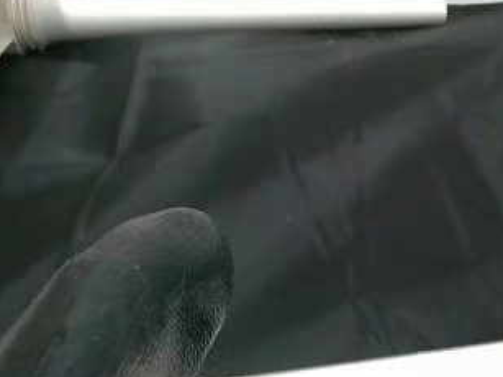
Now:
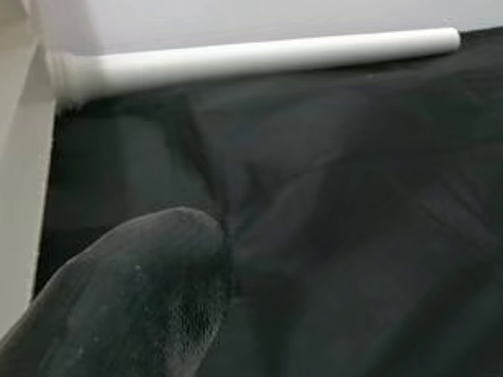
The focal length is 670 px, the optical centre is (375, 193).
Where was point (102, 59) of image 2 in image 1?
[64, 1]
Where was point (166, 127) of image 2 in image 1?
[112, 74]
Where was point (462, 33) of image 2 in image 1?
[452, 6]
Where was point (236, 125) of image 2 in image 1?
[177, 79]
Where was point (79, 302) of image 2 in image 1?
on the gripper
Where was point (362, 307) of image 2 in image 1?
hidden
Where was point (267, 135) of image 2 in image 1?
[201, 92]
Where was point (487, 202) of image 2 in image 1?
[373, 185]
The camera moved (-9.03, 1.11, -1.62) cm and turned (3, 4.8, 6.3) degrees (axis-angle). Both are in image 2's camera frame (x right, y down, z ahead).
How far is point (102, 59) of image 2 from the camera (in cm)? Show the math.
Match in image 1: (64, 1)
Lens distortion: small
With the camera's turn undone = (64, 1) rotated by (-3, -4.8, -6.3) degrees = (-21, 70)
Disparity in x = -21 − 102 = -123 px
Pixels from centre = -21 − 375 = -396 px
Depth = (focal length × move right − pixels from centre × move ahead) / disparity = (670 × (-9.03) − (-396) × (-1.62)) / (-123) = (-6050.1 − 641.52) / (-123) = -6691.62 / (-123) = 54.4 cm
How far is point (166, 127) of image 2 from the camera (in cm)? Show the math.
Match in image 1: (112, 74)
Lens distortion: small
With the camera's turn undone = (112, 74) rotated by (-3, -4.8, -6.3) degrees = (37, 140)
Disparity in x = 37 − 166 = -129 px
Pixels from centre = 37 − 375 = -338 px
Depth = (focal length × move right − pixels from centre × move ahead) / disparity = (670 × (-9.03) − (-338) × (-1.62)) / (-129) = (-6050.1 − 547.56) / (-129) = -6597.66 / (-129) = 51.1 cm
